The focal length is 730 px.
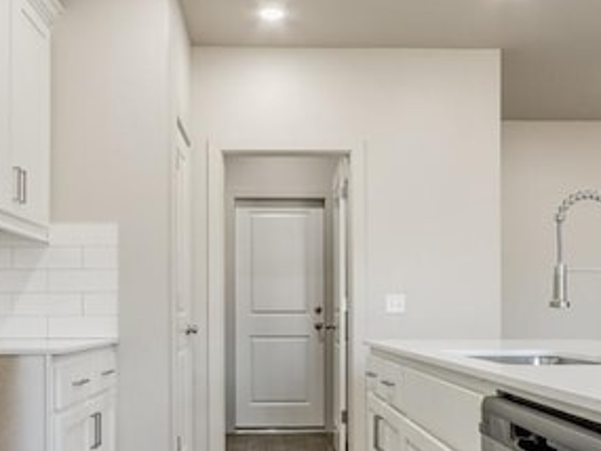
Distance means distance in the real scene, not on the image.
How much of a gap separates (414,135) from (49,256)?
7.91 feet

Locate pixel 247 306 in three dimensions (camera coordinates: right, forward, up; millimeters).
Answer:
(-455, 6124, -694)

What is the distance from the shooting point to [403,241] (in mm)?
4573

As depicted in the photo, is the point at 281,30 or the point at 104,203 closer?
the point at 104,203

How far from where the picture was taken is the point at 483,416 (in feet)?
4.88

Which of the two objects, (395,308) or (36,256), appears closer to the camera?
(36,256)

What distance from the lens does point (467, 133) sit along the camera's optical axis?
4.69 meters

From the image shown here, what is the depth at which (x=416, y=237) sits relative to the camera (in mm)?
4586

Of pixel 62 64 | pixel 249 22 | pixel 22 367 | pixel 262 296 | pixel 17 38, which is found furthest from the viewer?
pixel 262 296

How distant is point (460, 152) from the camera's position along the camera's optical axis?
4672 millimetres

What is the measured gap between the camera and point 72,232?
10.7 ft

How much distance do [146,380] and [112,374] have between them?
177 millimetres

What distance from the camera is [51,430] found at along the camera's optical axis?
7.44 feet

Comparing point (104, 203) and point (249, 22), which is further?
point (249, 22)

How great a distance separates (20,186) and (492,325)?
2959mm

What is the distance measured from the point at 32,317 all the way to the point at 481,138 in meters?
2.91

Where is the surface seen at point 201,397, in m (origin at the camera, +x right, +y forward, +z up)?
(-0.59, 4.25, -1.03)

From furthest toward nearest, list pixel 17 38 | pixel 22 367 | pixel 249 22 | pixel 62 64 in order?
pixel 249 22 > pixel 62 64 > pixel 17 38 > pixel 22 367

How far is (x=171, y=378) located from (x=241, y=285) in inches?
113

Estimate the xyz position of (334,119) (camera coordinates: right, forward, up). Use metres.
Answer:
(0.19, 4.63, 0.64)

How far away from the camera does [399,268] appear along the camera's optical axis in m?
4.55

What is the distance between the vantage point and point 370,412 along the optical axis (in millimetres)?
3114

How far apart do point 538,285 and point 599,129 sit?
1466 millimetres
